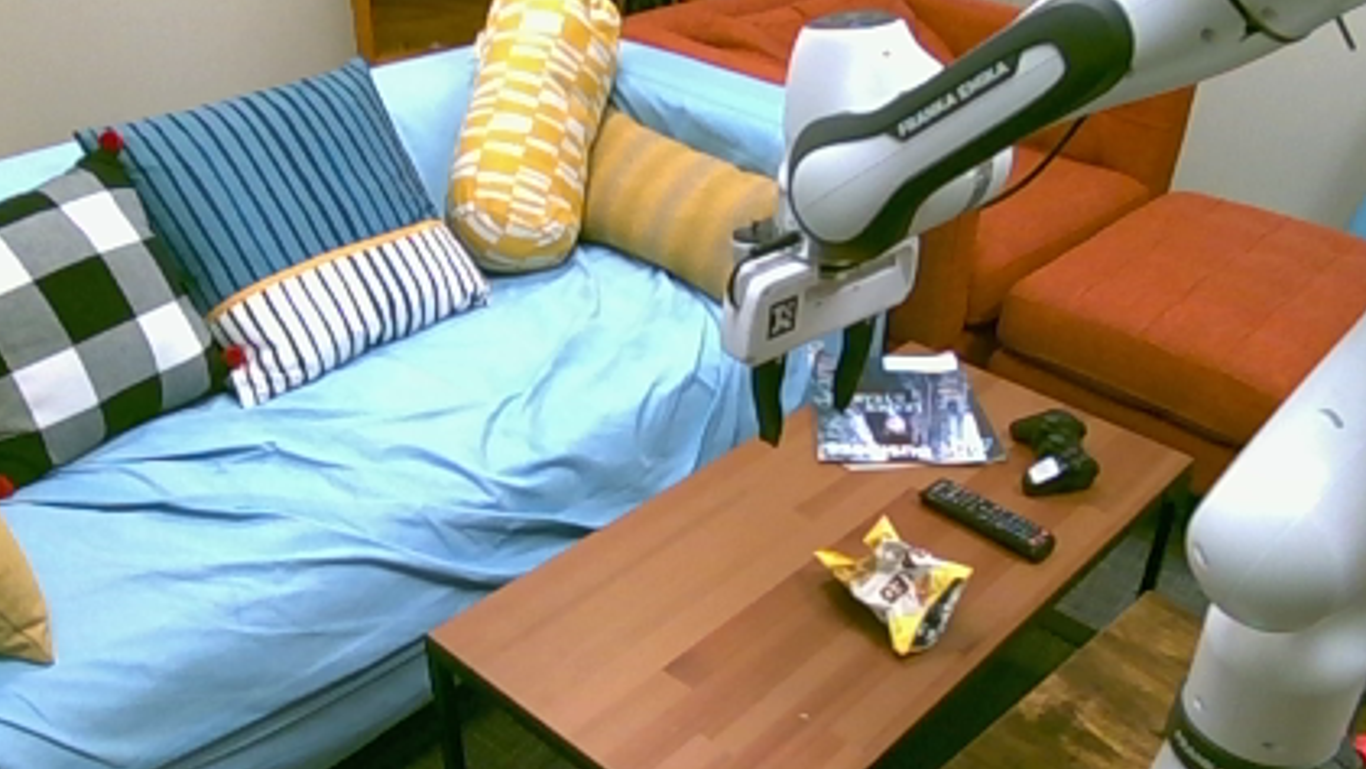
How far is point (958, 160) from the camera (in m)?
0.79
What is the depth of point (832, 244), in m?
0.86
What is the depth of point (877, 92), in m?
0.92
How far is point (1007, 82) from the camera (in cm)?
74.9
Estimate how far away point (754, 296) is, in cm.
97.9
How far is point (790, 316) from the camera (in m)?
1.01
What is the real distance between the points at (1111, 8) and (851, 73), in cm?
23.2
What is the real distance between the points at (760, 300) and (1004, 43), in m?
0.29
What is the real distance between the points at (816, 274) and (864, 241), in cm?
16.6
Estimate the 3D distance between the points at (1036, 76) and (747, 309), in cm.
30.7
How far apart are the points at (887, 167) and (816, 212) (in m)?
0.06
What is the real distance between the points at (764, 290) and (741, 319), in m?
0.03
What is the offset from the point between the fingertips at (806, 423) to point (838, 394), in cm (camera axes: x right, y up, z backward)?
3.1, 2.7, -1.6
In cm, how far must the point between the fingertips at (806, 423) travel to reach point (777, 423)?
5.7
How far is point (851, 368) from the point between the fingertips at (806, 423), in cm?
6.2
